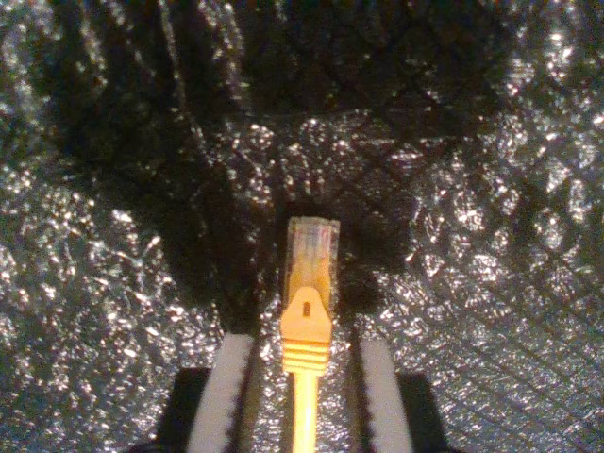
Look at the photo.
<question>the depth at the black mat at (490, 283)?
1: 77 centimeters 2: 15 centimeters 3: 26 centimeters 4: 45 centimeters</question>
<answer>2</answer>
<question>Depth estimate for point (25, 116), please.
1: 11 centimeters 2: 17 centimeters</question>
<answer>1</answer>
<question>What distance separates point (299, 184) from the camera?
1: 13 centimeters 2: 6 centimeters</question>
<answer>1</answer>
<question>Let me know the depth of point (206, 233).
1: 13 centimeters 2: 27 centimeters</question>
<answer>1</answer>
<question>Tell me the distance from the viewpoint to point (213, 221).
1: 13 centimeters 2: 5 centimeters 3: 22 centimeters 4: 8 centimeters</question>
<answer>1</answer>
<question>Has point (258, 192) got more than 22 centimeters of space between it and the camera?
1: No 2: Yes</question>
<answer>1</answer>
